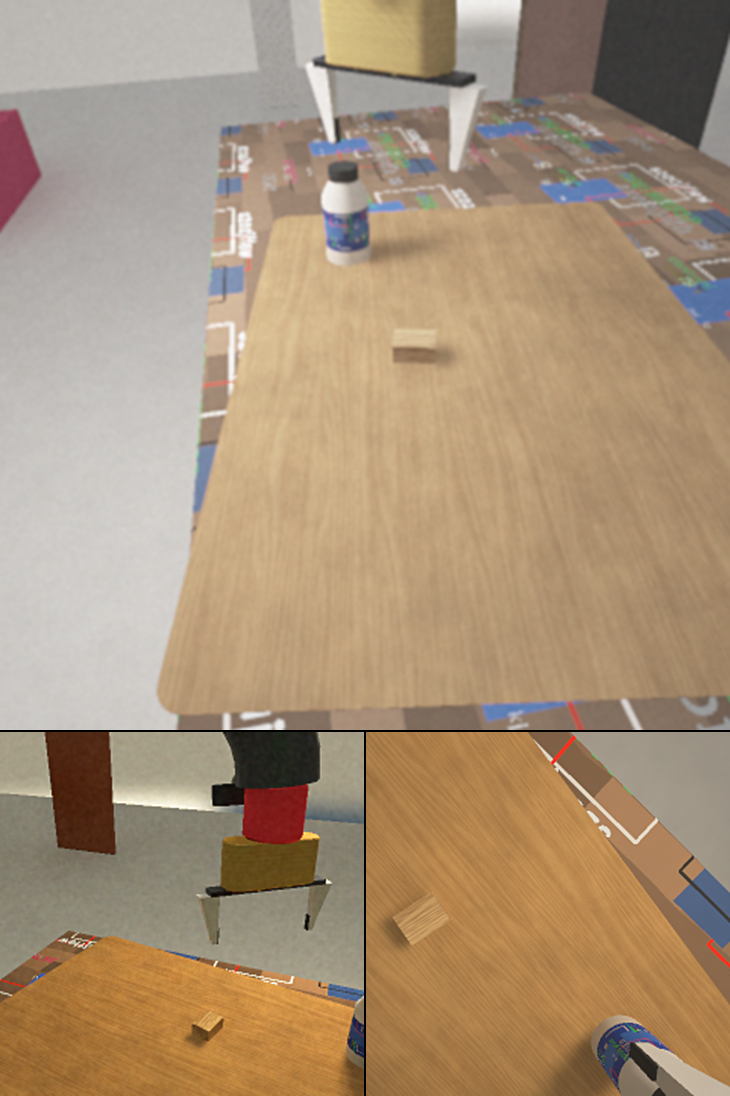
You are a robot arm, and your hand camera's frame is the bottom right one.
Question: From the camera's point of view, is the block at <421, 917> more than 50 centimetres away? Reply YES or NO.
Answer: NO

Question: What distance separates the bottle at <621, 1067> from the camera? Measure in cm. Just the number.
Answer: 24.9

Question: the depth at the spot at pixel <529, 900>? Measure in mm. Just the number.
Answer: 281

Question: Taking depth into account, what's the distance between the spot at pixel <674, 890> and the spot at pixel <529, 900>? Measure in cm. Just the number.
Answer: 11.4

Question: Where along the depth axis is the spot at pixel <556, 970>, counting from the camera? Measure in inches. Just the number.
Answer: 11.5

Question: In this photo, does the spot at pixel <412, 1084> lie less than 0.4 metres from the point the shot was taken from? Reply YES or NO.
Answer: YES

